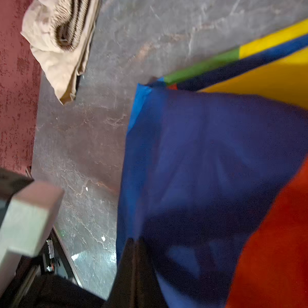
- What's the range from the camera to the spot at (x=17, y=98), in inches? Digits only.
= 18.5
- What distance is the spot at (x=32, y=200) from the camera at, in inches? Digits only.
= 3.2
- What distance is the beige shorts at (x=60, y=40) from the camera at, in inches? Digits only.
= 10.8
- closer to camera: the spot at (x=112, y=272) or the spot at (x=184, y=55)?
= spot at (x=184, y=55)
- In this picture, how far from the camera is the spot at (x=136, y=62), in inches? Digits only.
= 8.1
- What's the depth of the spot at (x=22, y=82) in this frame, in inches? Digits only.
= 18.3
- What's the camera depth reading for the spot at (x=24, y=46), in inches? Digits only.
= 17.3
